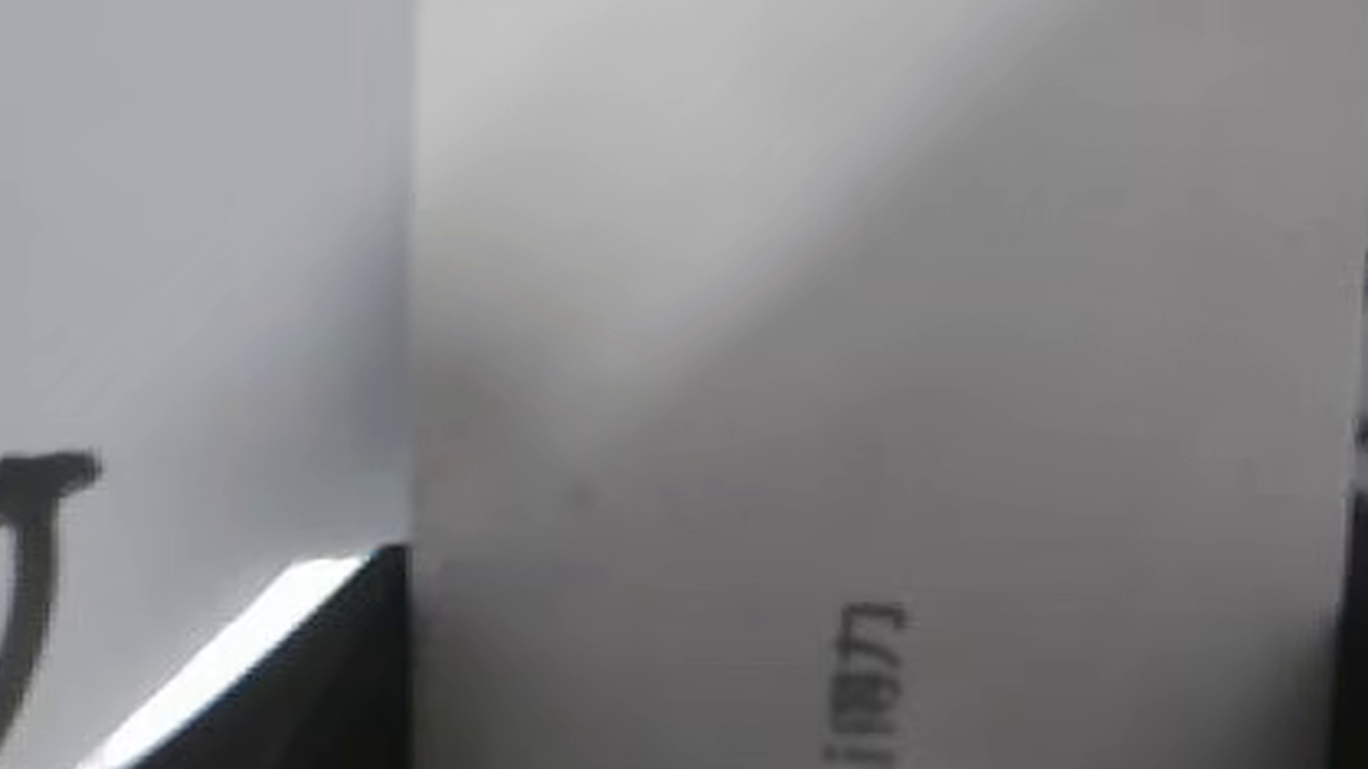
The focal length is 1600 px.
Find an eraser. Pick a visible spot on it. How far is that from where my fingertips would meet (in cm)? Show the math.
Where the fingertips would meet: pixel (859, 643), depth: about 12.1 cm
Eraser: pixel (888, 469), depth: about 10.2 cm
Forward = object depth - fingertip depth = 10.2 - 12.1 = -1.9 cm
Right of the fingertips: about 0.2 cm
Down from the fingertips: about -1.5 cm
Total distance = sqrt(forward^2 + right^2 + down^2) = sqrt((-1.9)^2 + 0.2^2 + (-1.5)^2) = 2.4 cm
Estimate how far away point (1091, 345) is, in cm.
10.1
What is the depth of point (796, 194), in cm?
10.1
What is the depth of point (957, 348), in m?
0.101
